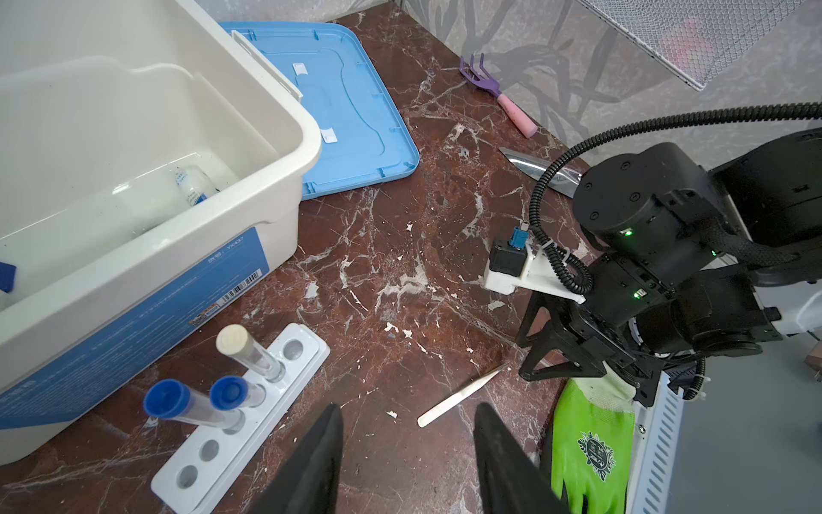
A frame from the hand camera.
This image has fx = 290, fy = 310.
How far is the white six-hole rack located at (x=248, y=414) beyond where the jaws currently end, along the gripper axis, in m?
0.097 meters

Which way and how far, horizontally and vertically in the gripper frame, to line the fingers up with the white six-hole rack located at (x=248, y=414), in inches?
left: 5.1 inches; down: 5.0 inches

